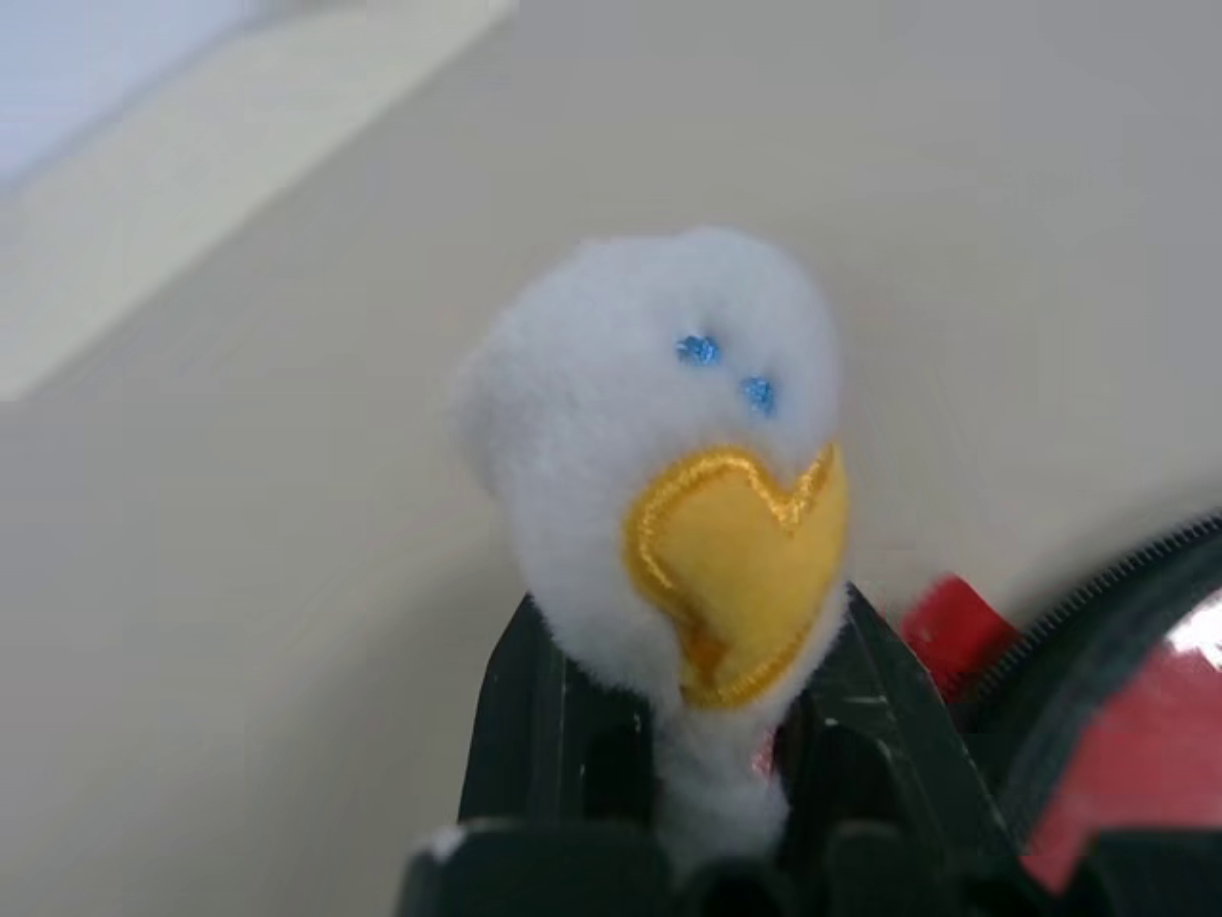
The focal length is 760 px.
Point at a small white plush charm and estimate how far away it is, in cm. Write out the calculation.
Pixel: (646, 402)
Endpoints: (544, 613), (842, 470)
Size in the image = sqrt((842 - 544)**2 + (613 - 470)**2) = 331 px
Actual size ~ 3.1 cm
Distance = focal length * actual size / size in the image = 760 * 3.1 / 331 = 7.1 cm
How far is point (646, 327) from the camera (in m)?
0.07
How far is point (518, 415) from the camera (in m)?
0.07
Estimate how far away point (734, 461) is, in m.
0.06
